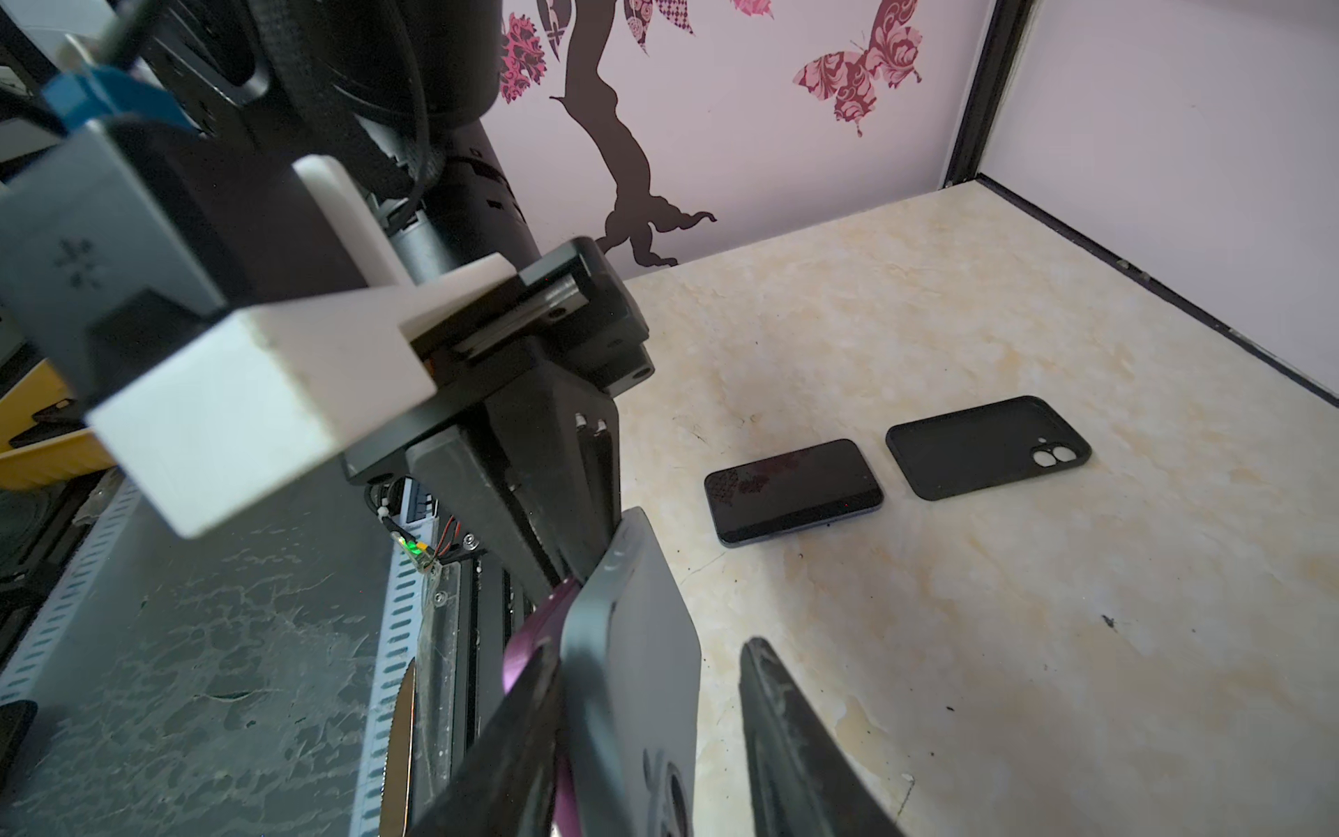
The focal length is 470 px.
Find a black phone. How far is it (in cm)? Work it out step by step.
Location: (811, 486)
Opposite edges: (711, 513), (871, 471)
Size in the image = sqrt((871 - 711)^2 + (513 - 471)^2) = 165 px
Real size: about 14.8 cm
Depth = focal length * real size / size in the image = 470 * 14.8 / 165 = 42.2 cm
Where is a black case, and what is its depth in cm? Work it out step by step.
Location: (959, 451)
Opposite edges: (900, 466), (1071, 426)
Size in the image = sqrt((1071 - 900)^2 + (466 - 426)^2) = 176 px
Real size: about 15.6 cm
Depth = focal length * real size / size in the image = 470 * 15.6 / 176 = 41.7 cm
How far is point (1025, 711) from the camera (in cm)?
30.4
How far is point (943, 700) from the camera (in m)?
0.313
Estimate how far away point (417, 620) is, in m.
0.403
